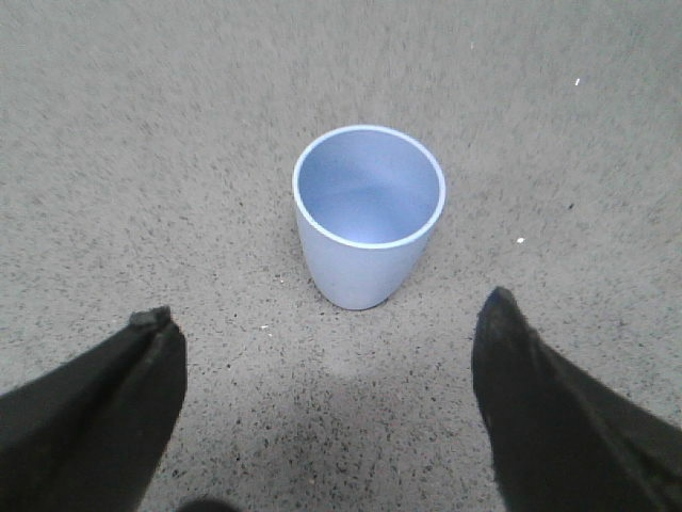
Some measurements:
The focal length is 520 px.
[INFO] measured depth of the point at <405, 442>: 301 mm.
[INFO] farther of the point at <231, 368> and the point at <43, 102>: The point at <43, 102>.
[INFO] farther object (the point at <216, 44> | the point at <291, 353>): The point at <216, 44>.
